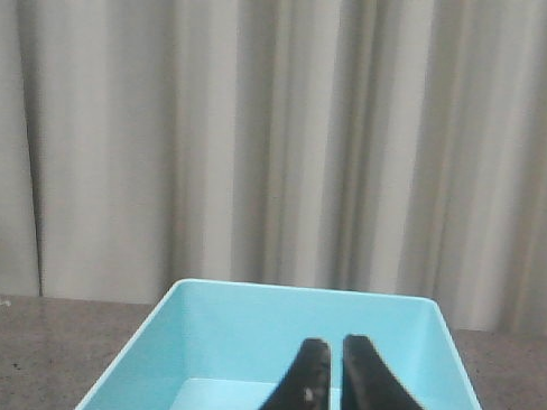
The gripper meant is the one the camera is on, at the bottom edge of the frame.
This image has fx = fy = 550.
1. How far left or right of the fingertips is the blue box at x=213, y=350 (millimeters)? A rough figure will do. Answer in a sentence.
Measured left/right from the fingertips, the blue box sits 110 mm left.
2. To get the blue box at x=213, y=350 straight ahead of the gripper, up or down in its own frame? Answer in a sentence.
In the gripper's own frame, pointing straight at the blue box at x=213, y=350 requires the gripper to move down.
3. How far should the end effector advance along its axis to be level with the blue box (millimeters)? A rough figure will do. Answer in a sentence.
Only counting the approach direction, the blue box is forward of the fingertip plane by 361 mm.
